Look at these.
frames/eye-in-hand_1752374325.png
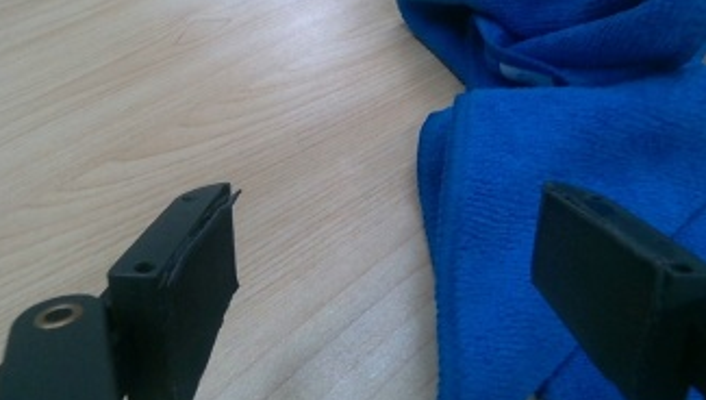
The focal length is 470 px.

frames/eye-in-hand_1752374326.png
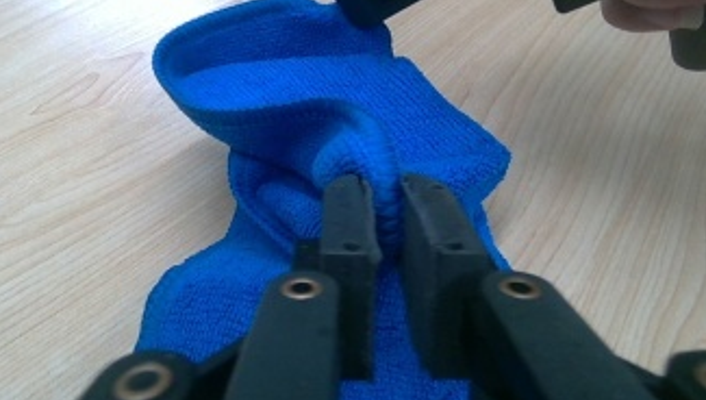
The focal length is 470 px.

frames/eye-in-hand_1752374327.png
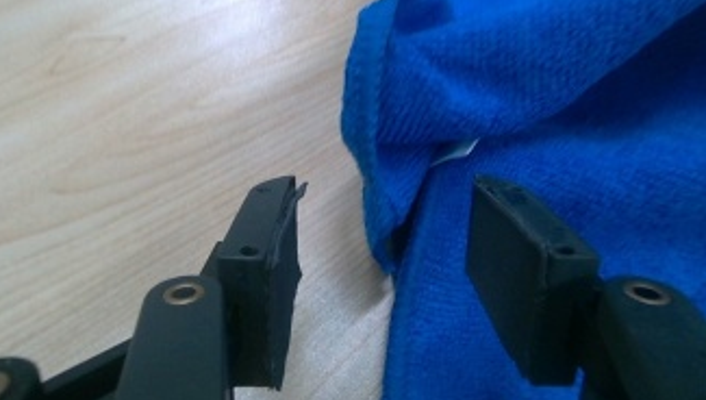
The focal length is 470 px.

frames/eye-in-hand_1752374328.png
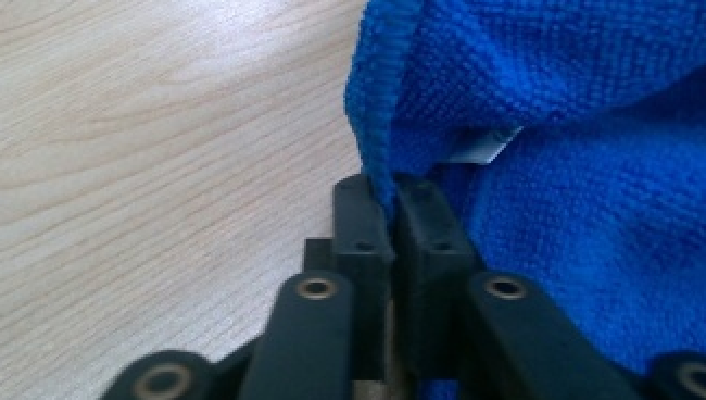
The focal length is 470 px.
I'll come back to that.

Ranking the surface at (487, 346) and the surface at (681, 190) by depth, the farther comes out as the surface at (681, 190).
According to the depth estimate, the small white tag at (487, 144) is 102 mm from the camera.
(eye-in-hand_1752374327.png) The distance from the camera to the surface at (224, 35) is 192 mm.
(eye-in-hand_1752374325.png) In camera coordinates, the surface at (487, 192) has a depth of 140 mm.
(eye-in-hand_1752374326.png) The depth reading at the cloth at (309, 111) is 127 mm.
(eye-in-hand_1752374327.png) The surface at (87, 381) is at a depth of 63 mm.
